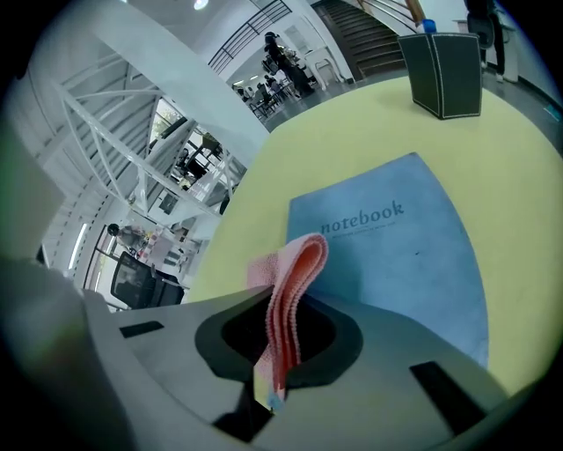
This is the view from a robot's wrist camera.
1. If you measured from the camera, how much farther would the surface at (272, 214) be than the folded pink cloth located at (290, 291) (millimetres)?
105 mm.
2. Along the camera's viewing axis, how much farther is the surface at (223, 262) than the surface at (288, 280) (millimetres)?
112 mm.
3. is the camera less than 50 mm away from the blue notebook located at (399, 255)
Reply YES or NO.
NO.
